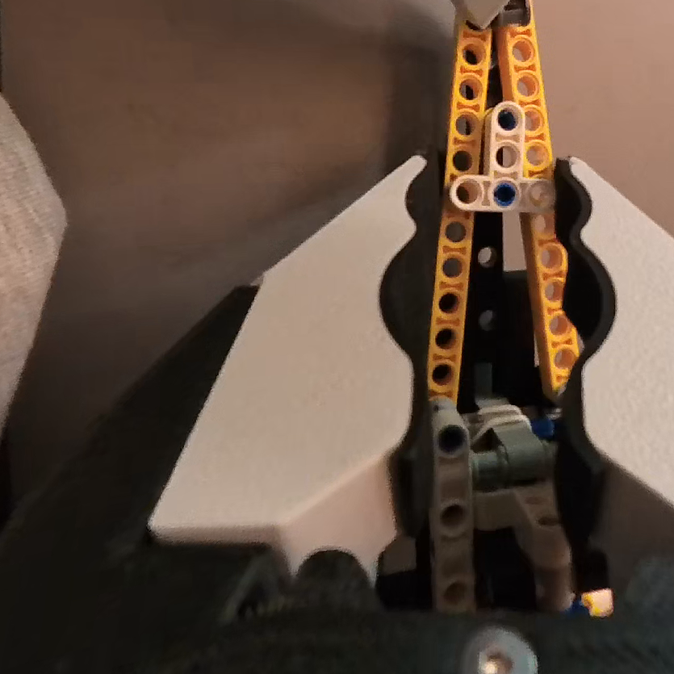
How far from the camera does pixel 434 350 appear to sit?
0.484 ft

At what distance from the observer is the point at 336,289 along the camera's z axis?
0.10 meters

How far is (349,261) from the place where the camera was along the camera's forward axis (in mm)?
101

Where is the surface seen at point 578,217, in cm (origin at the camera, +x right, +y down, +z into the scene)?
(4.4, -2.2, 11.1)

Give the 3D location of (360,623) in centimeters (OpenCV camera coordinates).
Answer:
(0.3, 2.2, 5.9)

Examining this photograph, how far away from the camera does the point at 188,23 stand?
0.470 ft

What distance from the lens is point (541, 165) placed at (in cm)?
13.8

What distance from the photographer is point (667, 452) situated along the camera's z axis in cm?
6.8

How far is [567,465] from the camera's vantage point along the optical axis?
0.246 feet

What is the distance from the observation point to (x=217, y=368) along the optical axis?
0.291 feet

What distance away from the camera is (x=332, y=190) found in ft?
0.52
